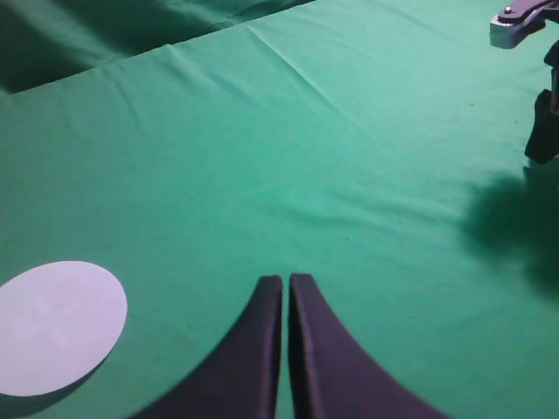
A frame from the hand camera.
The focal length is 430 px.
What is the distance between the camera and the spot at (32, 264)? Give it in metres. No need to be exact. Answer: 0.40 metres.
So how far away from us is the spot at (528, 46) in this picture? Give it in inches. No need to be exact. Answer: 23 inches.
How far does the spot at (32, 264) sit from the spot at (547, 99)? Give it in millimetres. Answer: 488 millimetres.
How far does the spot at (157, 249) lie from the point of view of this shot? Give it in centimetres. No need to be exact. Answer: 40 centimetres.
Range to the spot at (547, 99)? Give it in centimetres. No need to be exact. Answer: 38 centimetres.
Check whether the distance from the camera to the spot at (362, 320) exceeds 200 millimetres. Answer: Yes.
